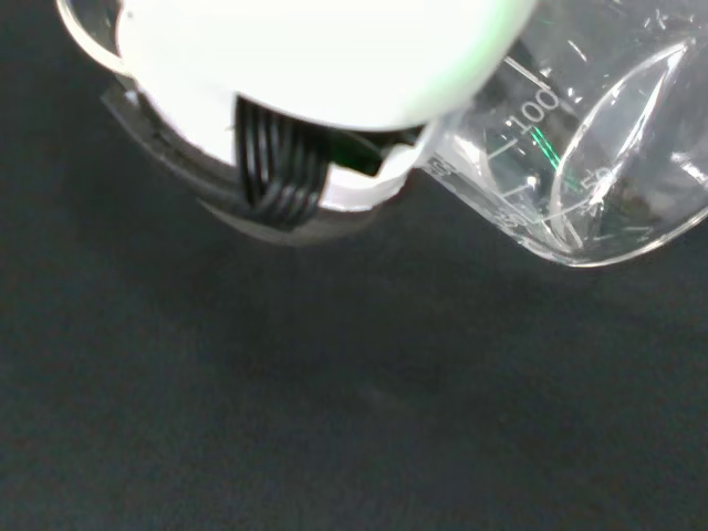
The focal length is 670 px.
The depth at the point at (459, 254) is 0.247 m.
The depth at the point at (293, 429) is 0.234 m.
The depth at the point at (141, 249) is 0.254 m.
The depth at the point at (672, 316) is 0.237 m.
The depth at the point at (434, 284) is 0.245 m.
The depth at the point at (573, 482) is 0.225 m.
The image puts the point at (14, 326) at a depth of 0.249 m.
